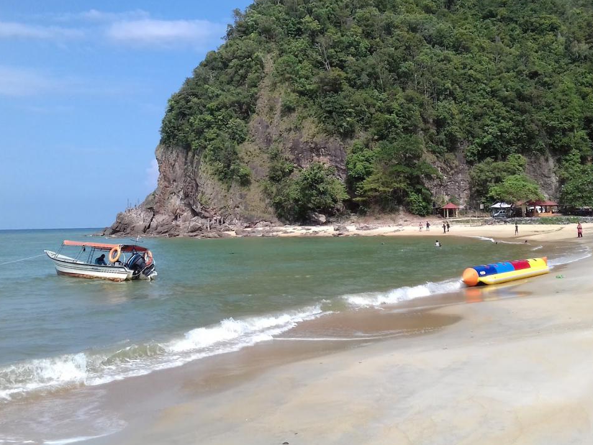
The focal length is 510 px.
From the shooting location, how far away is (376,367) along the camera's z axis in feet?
27.2

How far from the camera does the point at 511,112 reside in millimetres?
67949

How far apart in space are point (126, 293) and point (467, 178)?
183ft

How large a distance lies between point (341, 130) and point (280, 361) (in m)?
62.2

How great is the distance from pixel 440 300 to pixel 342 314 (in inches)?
137

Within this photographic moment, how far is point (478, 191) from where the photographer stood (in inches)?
2654

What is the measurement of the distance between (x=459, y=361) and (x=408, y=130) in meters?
64.7

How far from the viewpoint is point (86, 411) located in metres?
7.69

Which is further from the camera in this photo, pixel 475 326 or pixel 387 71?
pixel 387 71

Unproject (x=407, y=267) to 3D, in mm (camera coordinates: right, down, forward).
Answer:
(5840, 2374, 26865)

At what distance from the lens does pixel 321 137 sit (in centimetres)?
7061

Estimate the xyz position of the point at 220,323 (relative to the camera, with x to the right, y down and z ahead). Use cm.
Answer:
(-205, 272, 1400)

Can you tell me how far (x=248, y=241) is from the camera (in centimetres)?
5860

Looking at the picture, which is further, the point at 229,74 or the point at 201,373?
the point at 229,74

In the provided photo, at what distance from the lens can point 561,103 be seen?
224 feet

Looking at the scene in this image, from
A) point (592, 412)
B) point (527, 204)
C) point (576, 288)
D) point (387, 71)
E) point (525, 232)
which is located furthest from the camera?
point (387, 71)

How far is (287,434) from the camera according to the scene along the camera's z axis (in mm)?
5862

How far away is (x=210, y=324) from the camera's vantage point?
14.3 metres

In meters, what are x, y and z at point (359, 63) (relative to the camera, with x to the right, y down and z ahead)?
(9.04, -22.71, 72.37)

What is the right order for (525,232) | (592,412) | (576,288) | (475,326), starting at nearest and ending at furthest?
1. (592,412)
2. (475,326)
3. (576,288)
4. (525,232)

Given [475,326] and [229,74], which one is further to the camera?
[229,74]

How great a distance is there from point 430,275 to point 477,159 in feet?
166

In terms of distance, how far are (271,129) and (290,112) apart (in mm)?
3857
